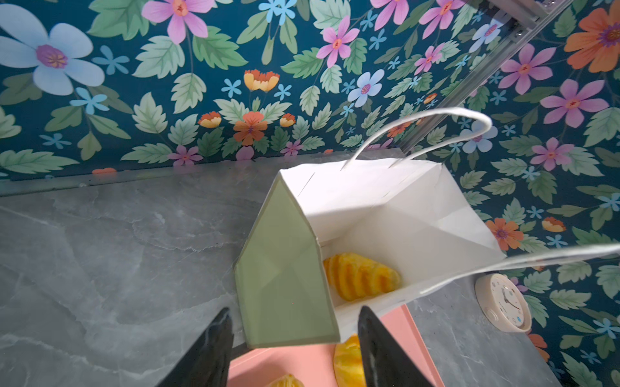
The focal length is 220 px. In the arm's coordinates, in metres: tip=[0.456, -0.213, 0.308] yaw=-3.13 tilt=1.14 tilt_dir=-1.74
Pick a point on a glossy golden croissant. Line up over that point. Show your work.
Glossy golden croissant: pixel (358, 276)
Spot straight below the gripper: (223, 354)
Offset right in the image ≈ 0.171 m
Offset up in the image ≈ 0.089 m
Image right, in the arm's axes = (cos(yaw), sin(yaw)) = (cos(-3.13), sin(-3.13)) = (-1.000, -0.012)
Image up, in the arm's axes = (-sin(yaw), cos(yaw)) = (0.012, -1.000)
Move = offset right × image right + offset up × image up = 0.171 × (-1.000, -0.012) + 0.089 × (0.012, -1.000) = (-0.170, -0.091) m
New position = tip + move = (0.456, -0.213) + (-0.170, -0.091) = (0.286, -0.304) m
Length of the move = √((-0.170)² + (-0.091)²) = 0.193 m
Lined up to begin with (within 0.02 m)? 0.193 ≥ 0.02, so no
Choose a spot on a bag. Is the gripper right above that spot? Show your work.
Bag: pixel (388, 210)
Spot straight below the gripper: (223, 354)
Offset right in the image ≈ 0.185 m
Offset up in the image ≈ 0.156 m
Image right, in the arm's axes = (cos(yaw), sin(yaw)) = (cos(-3.13), sin(-3.13)) = (-1.000, -0.012)
Image up, in the arm's axes = (-sin(yaw), cos(yaw)) = (0.012, -1.000)
Move = offset right × image right + offset up × image up = 0.185 × (-1.000, -0.012) + 0.156 × (0.012, -1.000) = (-0.183, -0.158) m
New position = tip + move = (0.456, -0.213) + (-0.183, -0.158) = (0.273, -0.371) m
Length of the move = √((-0.183)² + (-0.158)²) = 0.242 m
Lined up (within 0.02 m)? 0.242 ≥ 0.02, so no
